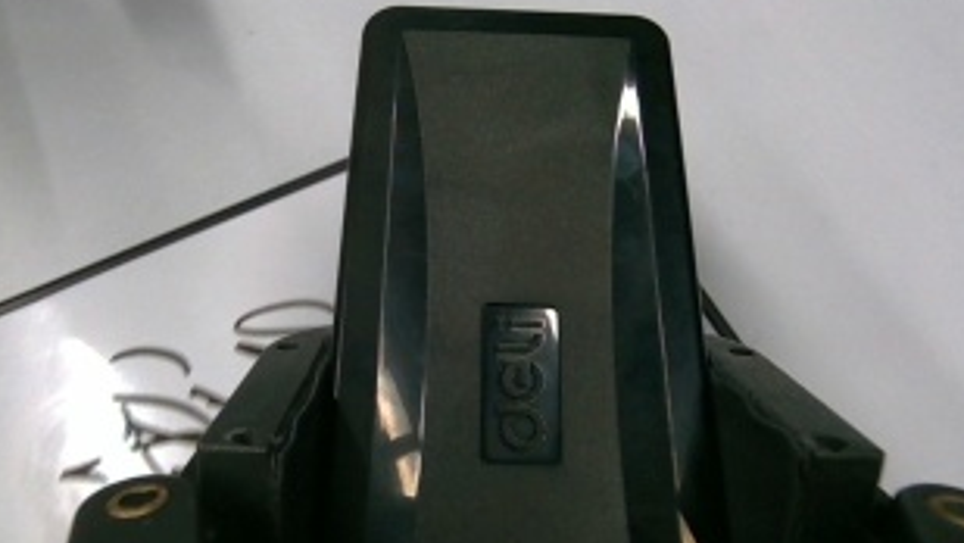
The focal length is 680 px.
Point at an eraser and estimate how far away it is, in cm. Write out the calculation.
Pixel: (500, 360)
Edge pixels: (338, 354), (700, 354)
Size in pixels = 700 − 338 = 362 px
Actual size ≈ 4.3 cm
Depth = focal length × actual size / size in pixels = 680 × 4.3 / 362 = 8.1 cm
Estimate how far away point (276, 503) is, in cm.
6.4
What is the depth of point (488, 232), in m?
0.082
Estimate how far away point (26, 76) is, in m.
0.180
